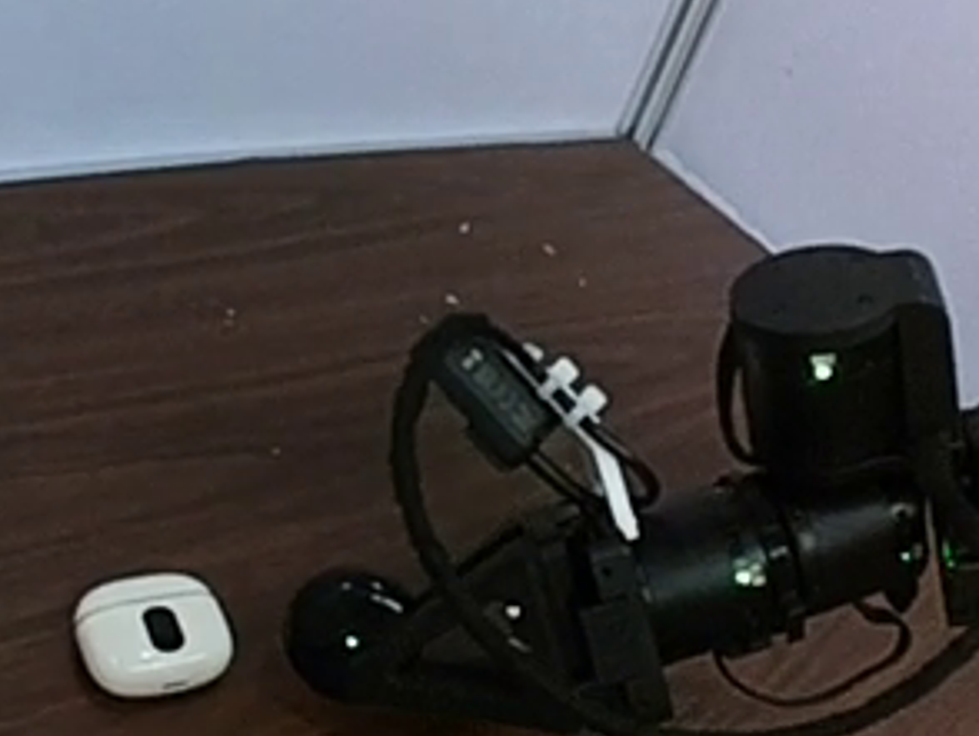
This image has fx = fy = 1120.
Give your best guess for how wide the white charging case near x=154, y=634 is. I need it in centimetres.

5.3

